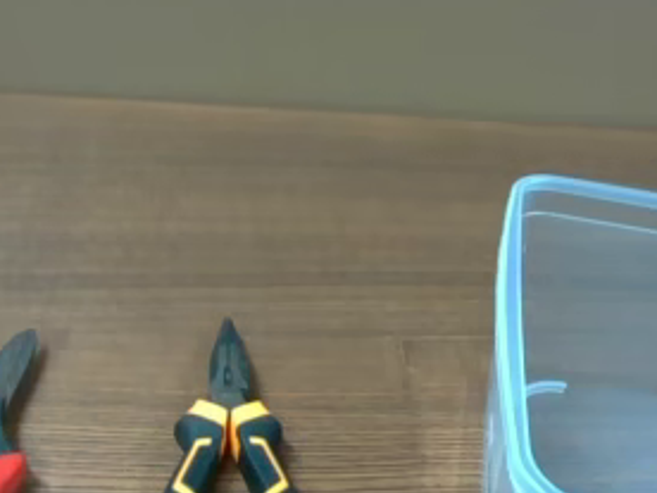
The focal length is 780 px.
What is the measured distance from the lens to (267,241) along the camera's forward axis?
1.486 ft

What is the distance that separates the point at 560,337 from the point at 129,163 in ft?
1.002

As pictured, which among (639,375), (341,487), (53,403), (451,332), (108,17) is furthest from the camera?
(108,17)

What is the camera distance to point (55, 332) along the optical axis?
14.62 inches

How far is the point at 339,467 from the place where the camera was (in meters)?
0.314

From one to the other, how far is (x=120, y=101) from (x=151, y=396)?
0.330 meters

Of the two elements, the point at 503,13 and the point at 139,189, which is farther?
the point at 503,13

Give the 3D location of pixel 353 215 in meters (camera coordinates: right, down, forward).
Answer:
(0.016, -0.019, 0.488)

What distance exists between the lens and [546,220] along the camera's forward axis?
12.87 inches

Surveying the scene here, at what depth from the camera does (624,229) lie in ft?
1.070

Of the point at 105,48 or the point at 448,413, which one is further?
the point at 105,48

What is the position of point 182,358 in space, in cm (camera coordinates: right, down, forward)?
(-6.8, 5.3, 36.2)

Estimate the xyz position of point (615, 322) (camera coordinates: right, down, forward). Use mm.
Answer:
(133, 35, 353)

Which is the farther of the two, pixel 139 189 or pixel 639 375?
pixel 139 189

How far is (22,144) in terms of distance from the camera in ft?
1.741

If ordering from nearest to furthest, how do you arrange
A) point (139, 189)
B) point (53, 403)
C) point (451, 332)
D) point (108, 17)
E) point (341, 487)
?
point (341, 487) < point (53, 403) < point (451, 332) < point (139, 189) < point (108, 17)

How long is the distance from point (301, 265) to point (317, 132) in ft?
0.585

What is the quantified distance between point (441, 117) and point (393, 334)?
28.6 cm

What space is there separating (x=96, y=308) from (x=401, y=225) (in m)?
0.192

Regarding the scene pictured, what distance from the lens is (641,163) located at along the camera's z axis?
1.945 ft

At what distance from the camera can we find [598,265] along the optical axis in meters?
0.337

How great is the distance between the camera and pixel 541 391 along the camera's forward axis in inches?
14.26

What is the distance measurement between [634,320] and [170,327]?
220 mm
